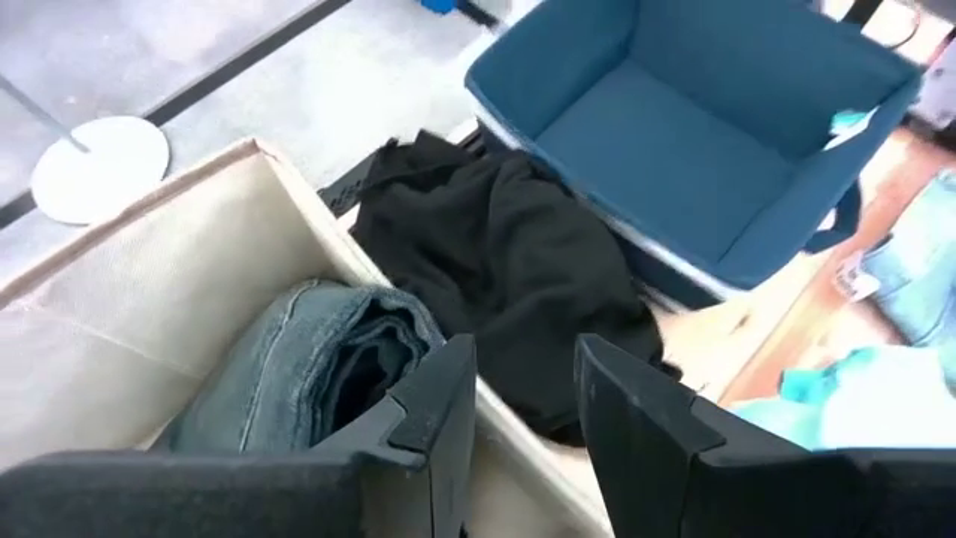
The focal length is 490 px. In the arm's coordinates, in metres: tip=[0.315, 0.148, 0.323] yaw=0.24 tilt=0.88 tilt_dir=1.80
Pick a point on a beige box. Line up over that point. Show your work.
Beige box: at (135, 284)
Where the gripper would land: (497, 496)
Offset right in the picture ≈ -0.203 m
Offset up in the picture ≈ 0.092 m
Picture right, in the arm's axes = (cos(yaw), sin(yaw)) = (cos(0.24), sin(0.24)) = (0.971, 0.238)
Picture up, in the arm's axes = (-sin(yaw), cos(yaw)) = (-0.238, 0.971)
Move = offset right × picture right + offset up × picture up = -0.203 × (0.971, 0.238) + 0.092 × (-0.238, 0.971) = (-0.219, 0.041) m
New position = tip + move = (0.315, 0.148) + (-0.219, 0.041) = (0.096, 0.189) m
Length of the move = √((-0.219)² + 0.041²) = 0.223 m
Already lined up (within 0.02 m)? 0.223 ≥ 0.02, so no
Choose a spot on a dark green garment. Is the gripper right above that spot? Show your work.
Dark green garment: at (299, 372)
Where the gripper would land: (497, 496)
Offset right in the picture ≈ -0.078 m
Offset up in the picture ≈ 0.021 m
Picture right, in the arm's axes = (cos(yaw), sin(yaw)) = (cos(0.24), sin(0.24)) = (0.971, 0.238)
Picture up, in the arm's axes = (-sin(yaw), cos(yaw)) = (-0.238, 0.971)
Move = offset right × picture right + offset up × picture up = -0.078 × (0.971, 0.238) + 0.021 × (-0.238, 0.971) = (-0.081, 0.002) m
New position = tip + move = (0.315, 0.148) + (-0.081, 0.002) = (0.234, 0.150) m
Length of the move = √((-0.081)² + 0.002²) = 0.081 m
Lined up (within 0.02 m)? 0.081 ≥ 0.02, so no
